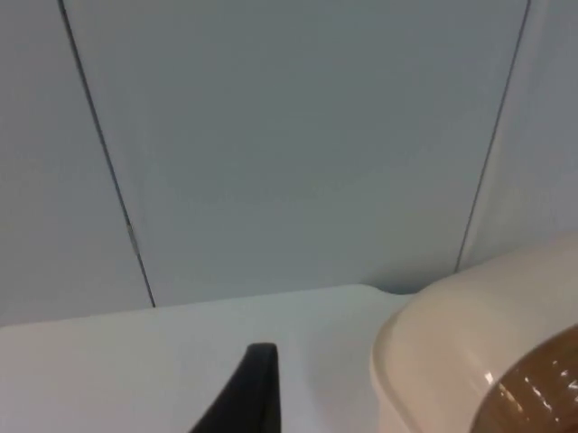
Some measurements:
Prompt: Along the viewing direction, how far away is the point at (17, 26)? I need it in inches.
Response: Looks like 17.3 in.

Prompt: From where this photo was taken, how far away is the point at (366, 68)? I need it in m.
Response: It's 0.514 m away.

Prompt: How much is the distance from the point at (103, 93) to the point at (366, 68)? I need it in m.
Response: Straight line: 0.238 m.

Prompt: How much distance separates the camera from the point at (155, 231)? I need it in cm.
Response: Approximately 61.6 cm.

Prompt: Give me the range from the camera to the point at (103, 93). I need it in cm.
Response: Maybe 49.1 cm.

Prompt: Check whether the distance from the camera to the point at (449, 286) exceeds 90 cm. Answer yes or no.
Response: no

